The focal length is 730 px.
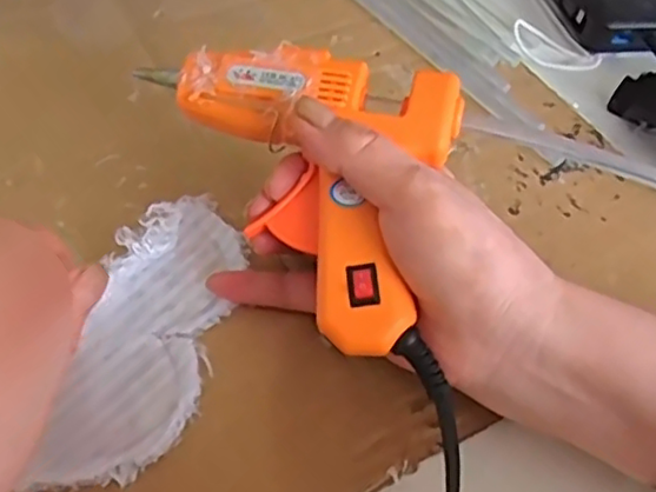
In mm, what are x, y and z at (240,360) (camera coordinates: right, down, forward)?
(-35, 46, 290)

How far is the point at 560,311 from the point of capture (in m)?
0.251

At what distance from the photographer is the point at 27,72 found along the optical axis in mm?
393

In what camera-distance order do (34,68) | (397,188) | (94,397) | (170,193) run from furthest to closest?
(34,68) > (170,193) > (94,397) > (397,188)

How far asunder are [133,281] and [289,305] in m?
0.066

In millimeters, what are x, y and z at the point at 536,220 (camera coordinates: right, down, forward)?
(101, -12, 354)

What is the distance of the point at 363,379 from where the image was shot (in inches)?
11.57

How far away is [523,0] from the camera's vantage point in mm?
488

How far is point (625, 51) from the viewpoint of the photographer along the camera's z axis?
1.437 feet

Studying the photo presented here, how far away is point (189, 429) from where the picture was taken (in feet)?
0.887

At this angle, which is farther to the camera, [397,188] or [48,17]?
[48,17]

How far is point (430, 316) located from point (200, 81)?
0.129 m

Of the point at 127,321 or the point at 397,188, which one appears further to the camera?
the point at 127,321

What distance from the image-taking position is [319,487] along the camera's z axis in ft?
0.879

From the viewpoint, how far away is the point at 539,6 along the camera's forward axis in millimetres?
476

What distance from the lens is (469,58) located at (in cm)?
41.3

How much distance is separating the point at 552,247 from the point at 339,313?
0.444ft

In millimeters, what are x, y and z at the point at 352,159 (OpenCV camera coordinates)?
(9, -30, 256)

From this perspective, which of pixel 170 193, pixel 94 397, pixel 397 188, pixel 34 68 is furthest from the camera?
pixel 34 68

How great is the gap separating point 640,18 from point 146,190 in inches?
11.98

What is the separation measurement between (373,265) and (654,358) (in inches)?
3.92

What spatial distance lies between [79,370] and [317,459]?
99mm

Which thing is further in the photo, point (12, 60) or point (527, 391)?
point (12, 60)
